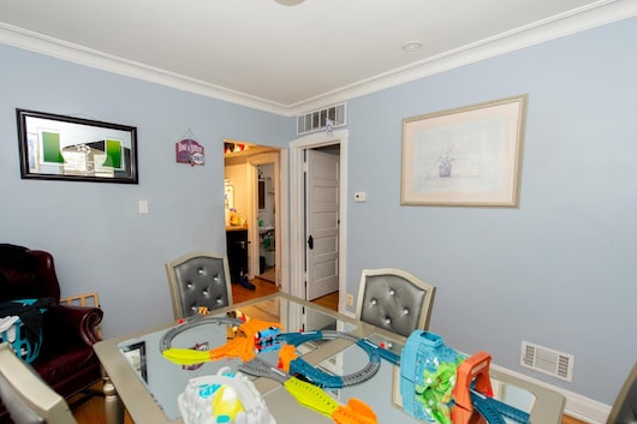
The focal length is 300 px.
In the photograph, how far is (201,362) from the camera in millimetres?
1162

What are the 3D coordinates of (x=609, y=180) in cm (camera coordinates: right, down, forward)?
(177, -19, 184)

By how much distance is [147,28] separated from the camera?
80.5 inches

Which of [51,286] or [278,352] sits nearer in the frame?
[278,352]

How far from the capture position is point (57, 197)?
2.26 m

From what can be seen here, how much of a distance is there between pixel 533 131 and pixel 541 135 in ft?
0.19

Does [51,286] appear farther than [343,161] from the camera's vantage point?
No

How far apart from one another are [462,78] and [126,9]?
2.37 meters

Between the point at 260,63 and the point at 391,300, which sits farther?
the point at 260,63

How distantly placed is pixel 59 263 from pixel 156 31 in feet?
6.11

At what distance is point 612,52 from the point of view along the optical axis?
5.99ft

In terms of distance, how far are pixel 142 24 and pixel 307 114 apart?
1920 mm

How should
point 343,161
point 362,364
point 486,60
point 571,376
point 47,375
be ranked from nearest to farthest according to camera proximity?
point 362,364
point 47,375
point 571,376
point 486,60
point 343,161

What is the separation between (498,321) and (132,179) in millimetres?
3227

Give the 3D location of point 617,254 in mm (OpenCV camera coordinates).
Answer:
(1810, 260, 1806)

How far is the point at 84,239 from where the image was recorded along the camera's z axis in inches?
93.6

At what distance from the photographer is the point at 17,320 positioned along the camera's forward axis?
1562mm

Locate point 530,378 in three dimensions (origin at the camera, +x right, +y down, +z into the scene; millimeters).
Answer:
(1523, 1204, 2091)

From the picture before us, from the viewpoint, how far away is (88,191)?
94.7 inches

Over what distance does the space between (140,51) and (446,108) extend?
8.11ft

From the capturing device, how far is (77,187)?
2354 mm

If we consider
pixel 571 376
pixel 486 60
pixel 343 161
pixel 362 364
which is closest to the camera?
pixel 362 364

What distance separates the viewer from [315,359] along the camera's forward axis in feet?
3.85
